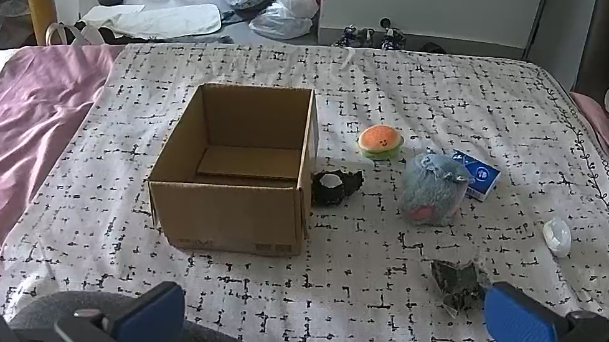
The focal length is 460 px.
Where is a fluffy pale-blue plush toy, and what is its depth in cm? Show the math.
Location: (434, 184)
Opposite edges: (425, 223), (442, 154)
Size in the image = sqrt((442 - 425)**2 + (223 - 154)**2) = 71 px
Actual size ~ 7.9 cm
Depth = focal length * actual size / size in the image = 460 * 7.9 / 71 = 51.2 cm
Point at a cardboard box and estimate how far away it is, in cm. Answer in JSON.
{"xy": [212, 199], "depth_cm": 41.8}
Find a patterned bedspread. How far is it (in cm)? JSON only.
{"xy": [354, 311], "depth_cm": 44.1}
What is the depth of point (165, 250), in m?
0.468
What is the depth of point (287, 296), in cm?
44.7
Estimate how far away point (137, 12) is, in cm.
184.9
